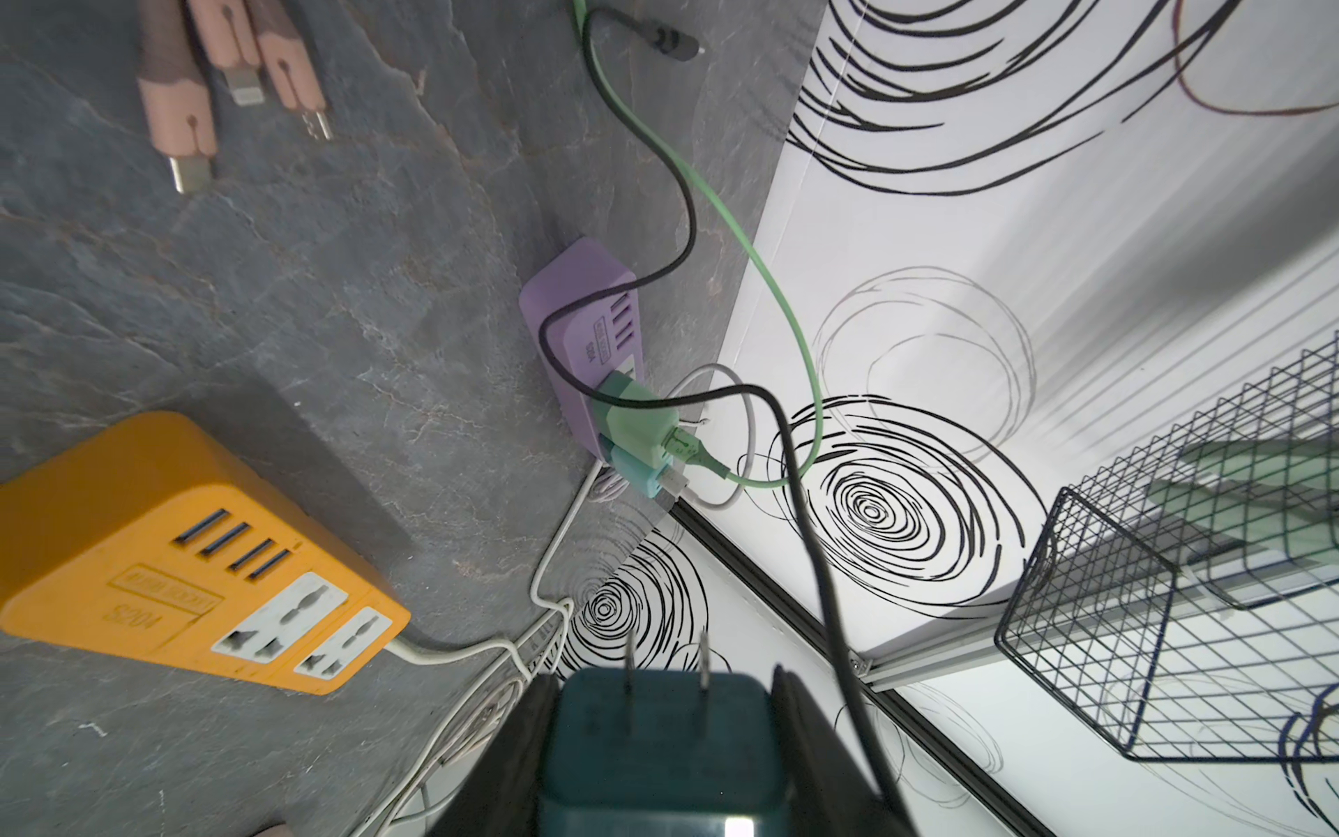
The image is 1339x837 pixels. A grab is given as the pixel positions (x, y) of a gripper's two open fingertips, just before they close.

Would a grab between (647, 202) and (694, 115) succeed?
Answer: Yes

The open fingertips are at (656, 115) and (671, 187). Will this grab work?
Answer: No

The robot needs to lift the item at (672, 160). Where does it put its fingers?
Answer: [[649, 181], [678, 124]]

